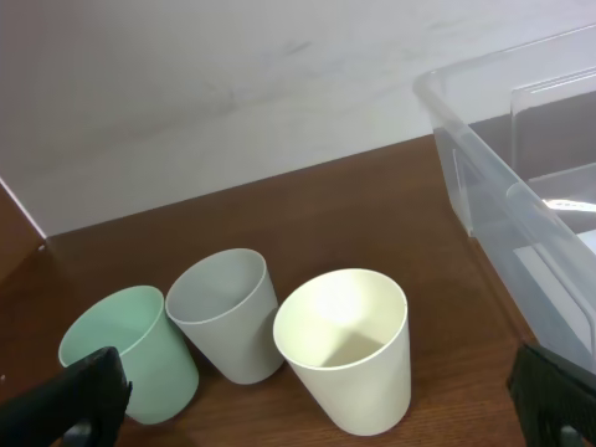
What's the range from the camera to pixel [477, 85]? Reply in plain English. The z-distance from the camera to pixel [477, 85] is 377 millimeters.
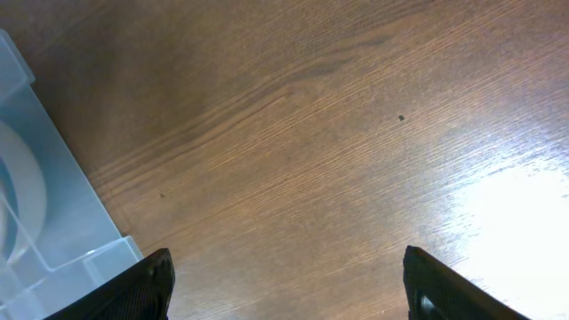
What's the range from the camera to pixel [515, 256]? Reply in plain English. The z-distance from the camera to pixel [515, 256] is 265 millimeters.
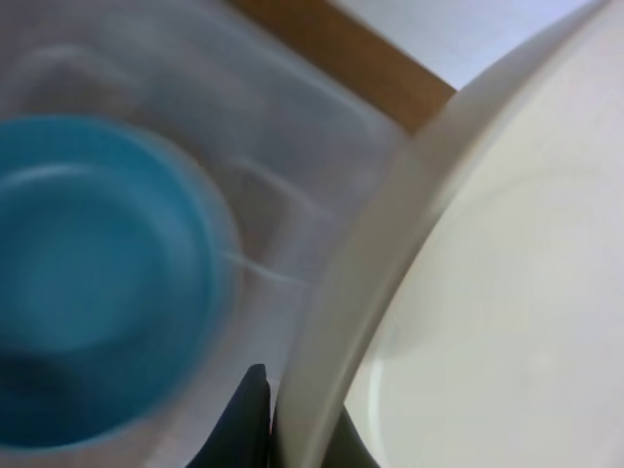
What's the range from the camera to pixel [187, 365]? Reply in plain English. The z-distance from the camera to pixel [187, 365] is 286 millimeters.
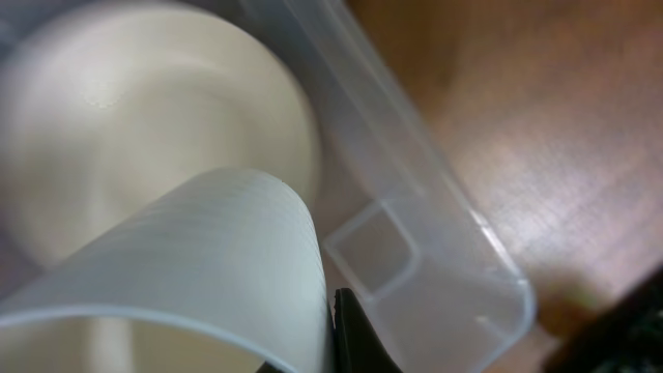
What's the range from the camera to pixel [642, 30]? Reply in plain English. The z-distance from the camera to pixel [642, 30] is 370 millimeters.
